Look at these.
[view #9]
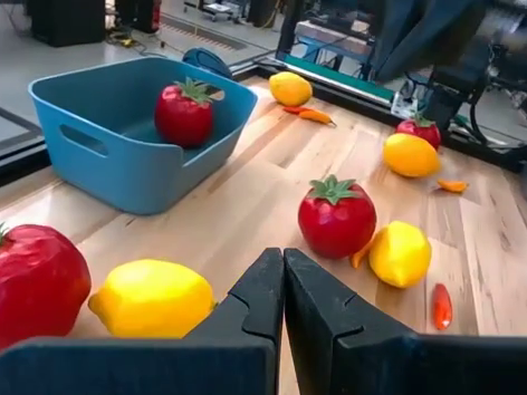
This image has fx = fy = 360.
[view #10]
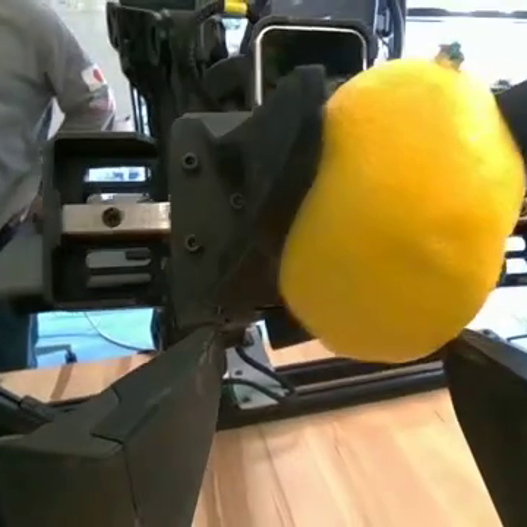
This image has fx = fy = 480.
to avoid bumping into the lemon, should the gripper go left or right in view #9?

right

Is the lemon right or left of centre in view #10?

right

